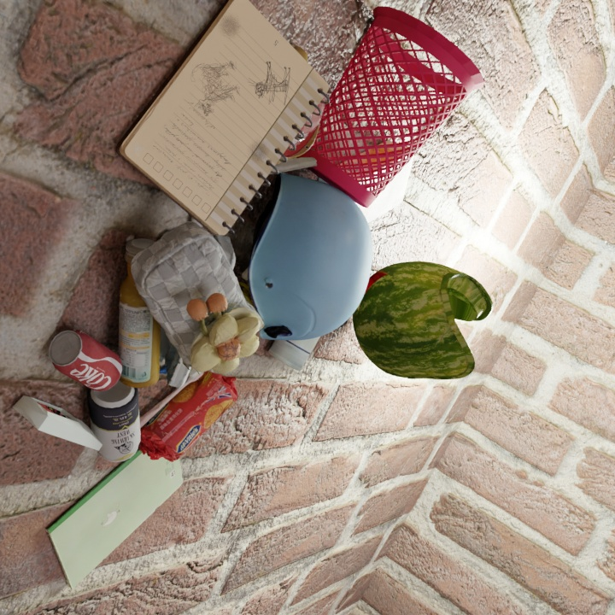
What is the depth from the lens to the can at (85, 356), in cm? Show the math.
Edges: (50, 340), (119, 379)
True size parallel to the image plane ≈ 9.4 cm
Size in the image = √((119 - 50)² + (379 - 340)²) = 79 px
Focal length ≈ 780 px
Distance from the camera = focal length × true size / size in the image = 780 × 9.4 / 79 = 92.8 cm
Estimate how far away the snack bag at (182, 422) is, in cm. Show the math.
Edges: (232, 377), (151, 458)
True size parallel to the image plane ≈ 17.3 cm
Size in the image = √((232 - 151)² + (458 - 377)²) = 115 px
Distance from the camera = focal length × true size / size in the image = 780 × 17.3 / 115 = 117.3 cm
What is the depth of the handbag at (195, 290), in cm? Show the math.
Edges: (169, 230), (229, 376)
True size parallel to the image plane ≈ 18.2 cm
Size in the image = √((229 - 169)² + (376 - 230)²) = 158 px
Distance from the camera = focal length × true size / size in the image = 780 × 18.2 / 158 = 89.8 cm
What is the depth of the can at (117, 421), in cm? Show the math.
Edges: (113, 386), (123, 460)
True size parallel to the image plane ≈ 10.0 cm
Size in the image = √((123 - 113)² + (460 - 386)²) = 75 px
Distance from the camera = focal length × true size / size in the image = 780 × 10.0 / 75 = 104.0 cm
